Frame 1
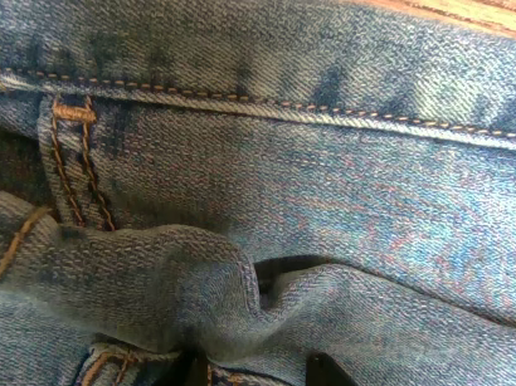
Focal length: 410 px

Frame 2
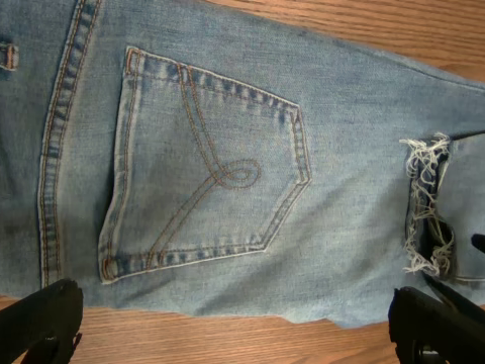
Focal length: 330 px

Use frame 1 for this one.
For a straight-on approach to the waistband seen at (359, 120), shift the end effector 0.8 inches to the right and 2.2 inches up.
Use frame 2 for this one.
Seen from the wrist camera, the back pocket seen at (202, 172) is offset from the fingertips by 1.0 inches to the left.
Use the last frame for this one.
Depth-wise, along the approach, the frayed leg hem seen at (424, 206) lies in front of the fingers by 7.2 inches.
